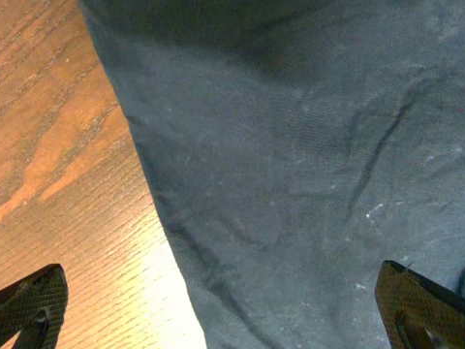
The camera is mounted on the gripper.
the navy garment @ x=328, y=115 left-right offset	right: 5.9 centimetres
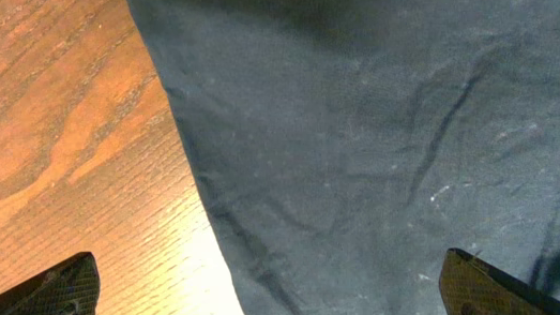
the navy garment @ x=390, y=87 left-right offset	right: 6.0 centimetres
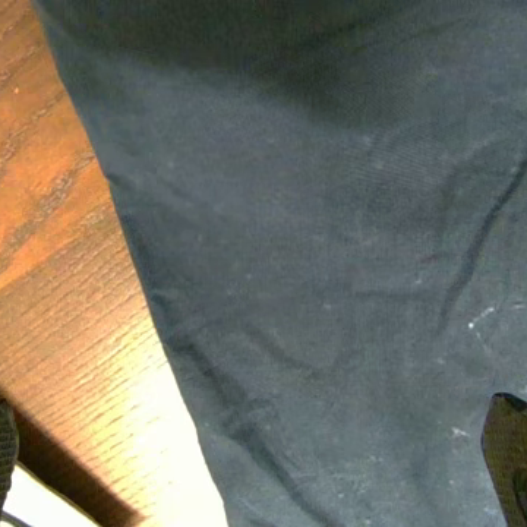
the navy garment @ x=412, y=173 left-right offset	right: 5.9 centimetres
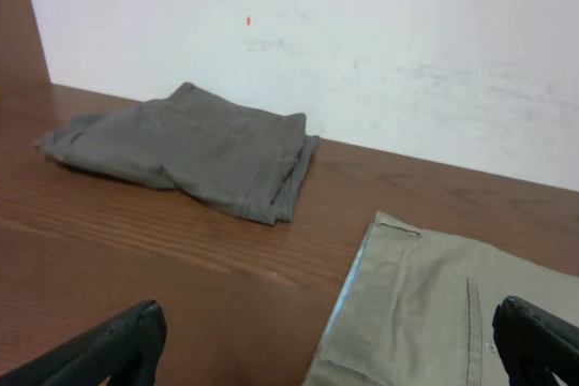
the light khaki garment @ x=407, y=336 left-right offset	right: 6.5 centimetres
